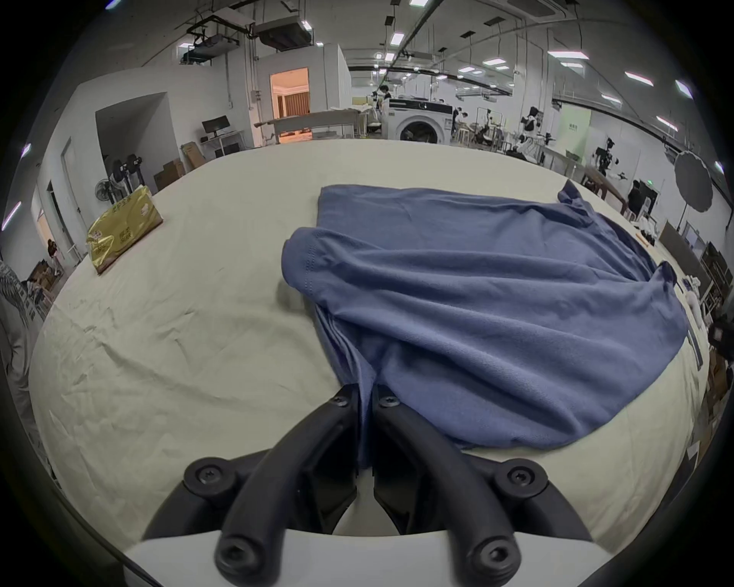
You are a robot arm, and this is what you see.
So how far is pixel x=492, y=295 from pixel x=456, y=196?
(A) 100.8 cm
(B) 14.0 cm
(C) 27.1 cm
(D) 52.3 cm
B
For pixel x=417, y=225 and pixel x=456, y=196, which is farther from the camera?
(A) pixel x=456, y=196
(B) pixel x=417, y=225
A
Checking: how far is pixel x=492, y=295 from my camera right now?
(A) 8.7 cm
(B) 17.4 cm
B
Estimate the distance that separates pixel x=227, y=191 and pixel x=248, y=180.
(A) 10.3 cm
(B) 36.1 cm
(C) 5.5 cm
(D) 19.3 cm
C
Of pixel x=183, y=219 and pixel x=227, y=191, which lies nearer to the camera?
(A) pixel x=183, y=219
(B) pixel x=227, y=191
A
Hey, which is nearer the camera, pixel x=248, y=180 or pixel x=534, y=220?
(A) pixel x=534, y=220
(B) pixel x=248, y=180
A
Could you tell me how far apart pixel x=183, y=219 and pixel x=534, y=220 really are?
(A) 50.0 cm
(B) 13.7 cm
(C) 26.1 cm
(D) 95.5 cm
A
